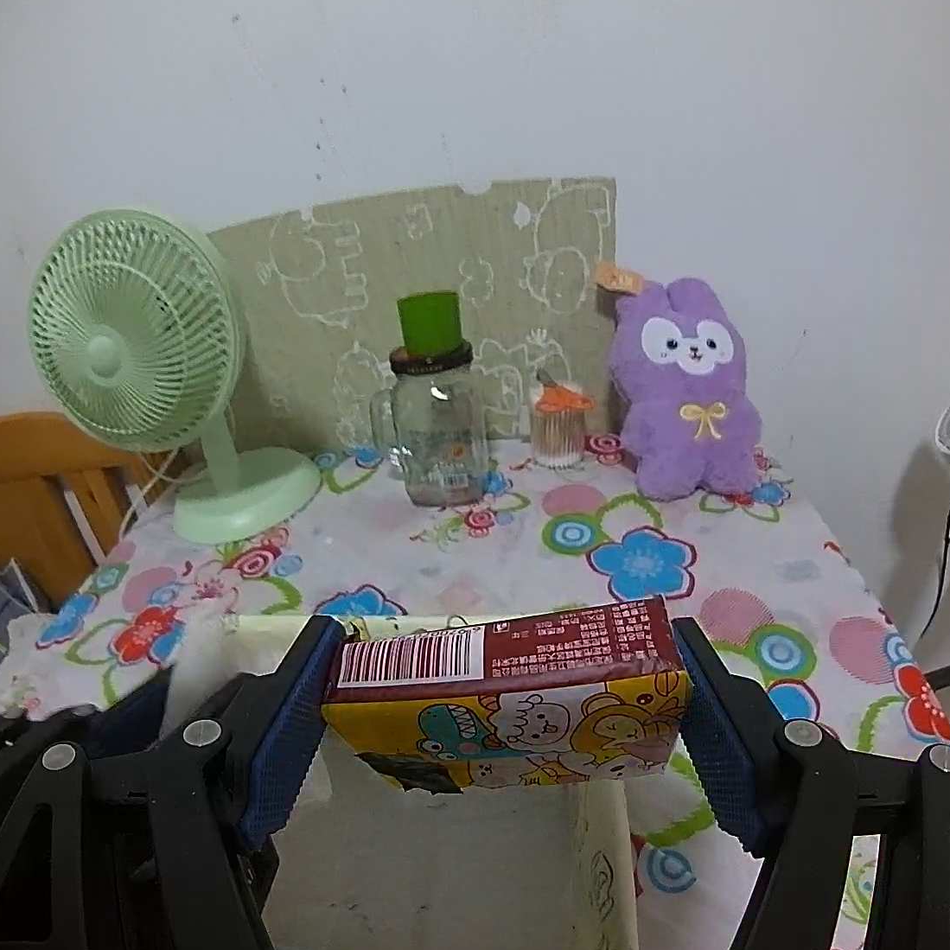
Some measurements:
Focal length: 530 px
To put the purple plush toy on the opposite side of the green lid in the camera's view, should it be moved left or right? Left.
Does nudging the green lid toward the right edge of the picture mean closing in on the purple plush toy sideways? Yes.
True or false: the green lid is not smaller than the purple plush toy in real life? False.
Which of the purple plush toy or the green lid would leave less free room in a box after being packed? The purple plush toy.
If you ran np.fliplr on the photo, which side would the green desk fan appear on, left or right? Right.
